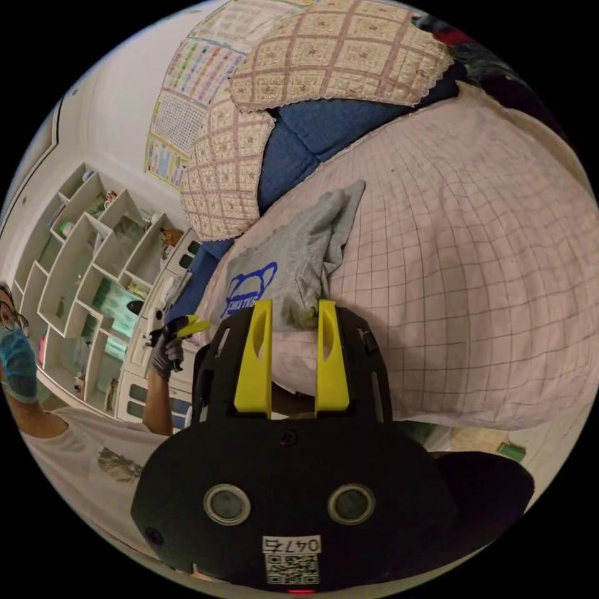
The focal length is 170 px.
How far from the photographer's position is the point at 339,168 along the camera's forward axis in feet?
1.26

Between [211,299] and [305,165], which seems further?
[211,299]

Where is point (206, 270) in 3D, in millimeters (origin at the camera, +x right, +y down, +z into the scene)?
(-777, -284, 1277)

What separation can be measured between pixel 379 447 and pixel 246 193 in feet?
3.00

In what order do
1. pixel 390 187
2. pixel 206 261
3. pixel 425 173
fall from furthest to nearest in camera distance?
pixel 206 261
pixel 390 187
pixel 425 173

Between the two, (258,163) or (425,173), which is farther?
(258,163)

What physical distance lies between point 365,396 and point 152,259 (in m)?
2.36

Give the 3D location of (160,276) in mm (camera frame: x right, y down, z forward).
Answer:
(-1372, -283, 1339)

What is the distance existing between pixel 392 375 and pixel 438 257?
11.4 cm

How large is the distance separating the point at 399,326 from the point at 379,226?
0.13 metres

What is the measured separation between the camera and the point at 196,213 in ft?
3.30

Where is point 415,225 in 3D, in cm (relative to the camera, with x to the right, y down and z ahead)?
(12.2, -8.7, 15.6)

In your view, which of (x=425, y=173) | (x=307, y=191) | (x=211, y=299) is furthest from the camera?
(x=211, y=299)

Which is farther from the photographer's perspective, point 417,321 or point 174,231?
point 174,231

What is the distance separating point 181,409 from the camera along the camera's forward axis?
1339 millimetres

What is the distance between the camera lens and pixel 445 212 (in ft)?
0.42

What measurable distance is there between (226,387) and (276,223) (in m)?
0.53

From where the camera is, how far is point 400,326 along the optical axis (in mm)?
142

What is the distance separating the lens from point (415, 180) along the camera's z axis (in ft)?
0.57

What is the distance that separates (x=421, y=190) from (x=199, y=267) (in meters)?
1.47

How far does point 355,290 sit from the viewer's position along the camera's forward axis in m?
0.19

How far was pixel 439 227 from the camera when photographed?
5.20 inches

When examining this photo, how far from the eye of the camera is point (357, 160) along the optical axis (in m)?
0.33
